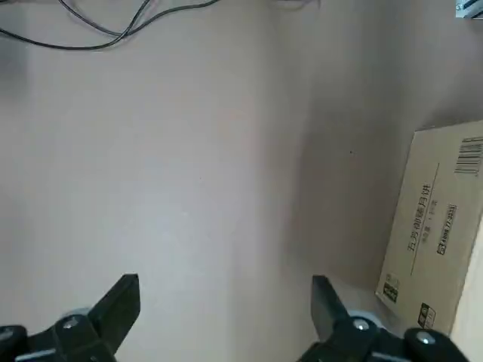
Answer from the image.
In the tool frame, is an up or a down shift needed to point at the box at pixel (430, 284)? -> down
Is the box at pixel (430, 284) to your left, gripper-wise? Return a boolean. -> false
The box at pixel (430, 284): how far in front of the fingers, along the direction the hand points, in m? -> 0.282
